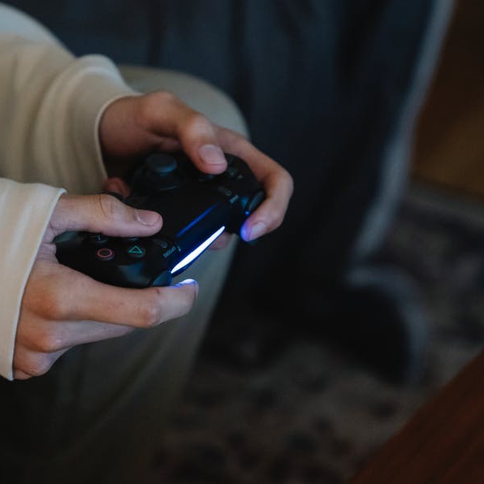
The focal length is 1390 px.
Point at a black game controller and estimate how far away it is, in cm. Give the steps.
Location: (181, 222)
Edges: (80, 270), (252, 173)
Size in the image = √((252 − 80)² + (270 − 173)²) = 197 px
Actual size ≈ 12.1 cm
Depth = focal length × actual size / size in the image = 1390 × 12.1 / 197 = 85.4 cm
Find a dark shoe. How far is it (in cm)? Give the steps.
Location: (373, 321)
Edges: (312, 291), (425, 353)
Size in the image = √((425 − 312)² + (353 − 291)²) = 129 px
Actual size ≈ 13.8 cm
Depth = focal length × actual size / size in the image = 1390 × 13.8 / 129 = 148.7 cm
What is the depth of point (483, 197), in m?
1.867
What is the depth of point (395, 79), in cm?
136.5
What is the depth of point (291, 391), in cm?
148.6
